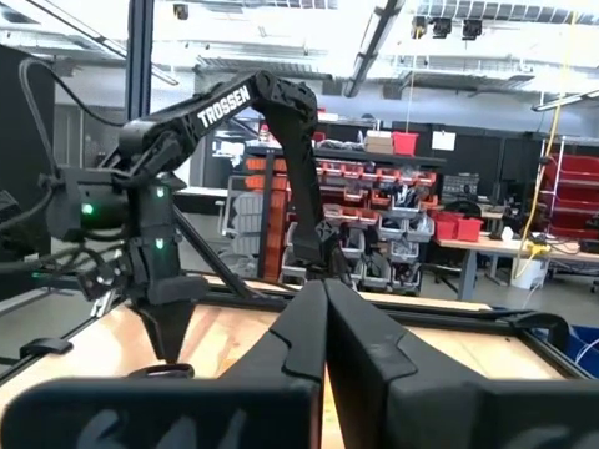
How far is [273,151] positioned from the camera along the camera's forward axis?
2.583m

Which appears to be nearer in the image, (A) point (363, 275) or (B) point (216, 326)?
(B) point (216, 326)

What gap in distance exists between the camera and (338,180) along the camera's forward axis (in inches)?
92.23

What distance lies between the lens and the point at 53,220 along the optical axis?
0.395 meters

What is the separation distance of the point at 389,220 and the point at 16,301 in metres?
2.542

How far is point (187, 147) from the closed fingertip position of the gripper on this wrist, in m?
0.402

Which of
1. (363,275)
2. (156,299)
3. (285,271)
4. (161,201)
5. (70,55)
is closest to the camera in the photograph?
(156,299)

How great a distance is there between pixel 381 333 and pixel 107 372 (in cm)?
51.3

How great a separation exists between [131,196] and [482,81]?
5005mm

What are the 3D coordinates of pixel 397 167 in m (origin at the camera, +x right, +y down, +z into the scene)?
(0.544, -0.317, 2.282)

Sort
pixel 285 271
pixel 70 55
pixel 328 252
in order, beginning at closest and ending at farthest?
pixel 328 252 → pixel 285 271 → pixel 70 55

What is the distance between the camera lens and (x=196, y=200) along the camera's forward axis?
4164 mm

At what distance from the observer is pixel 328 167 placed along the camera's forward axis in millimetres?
2348

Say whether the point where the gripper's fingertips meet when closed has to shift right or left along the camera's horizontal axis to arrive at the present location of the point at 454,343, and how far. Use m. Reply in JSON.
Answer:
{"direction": "right", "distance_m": 0.253}

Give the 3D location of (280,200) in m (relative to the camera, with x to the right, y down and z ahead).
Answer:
(-0.128, -0.158, 2.636)

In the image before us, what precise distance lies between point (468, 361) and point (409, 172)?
175.1 cm

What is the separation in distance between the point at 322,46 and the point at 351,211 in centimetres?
287.2

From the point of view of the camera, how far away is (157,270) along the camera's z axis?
1.313 feet

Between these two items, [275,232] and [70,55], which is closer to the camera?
[275,232]

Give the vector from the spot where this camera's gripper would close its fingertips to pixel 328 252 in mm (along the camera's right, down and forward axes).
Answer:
(46, 31, 620)

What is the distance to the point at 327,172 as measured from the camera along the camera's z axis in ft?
7.643

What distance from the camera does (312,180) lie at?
682 millimetres

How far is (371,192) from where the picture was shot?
2.326 m

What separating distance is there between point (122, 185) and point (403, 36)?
4591mm

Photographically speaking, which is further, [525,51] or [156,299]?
[525,51]

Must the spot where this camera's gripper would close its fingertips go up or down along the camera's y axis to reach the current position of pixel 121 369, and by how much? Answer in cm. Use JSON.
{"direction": "down", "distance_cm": 16.3}

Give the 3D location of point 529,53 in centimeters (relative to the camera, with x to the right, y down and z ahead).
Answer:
(240.2, -179.4, 430.4)
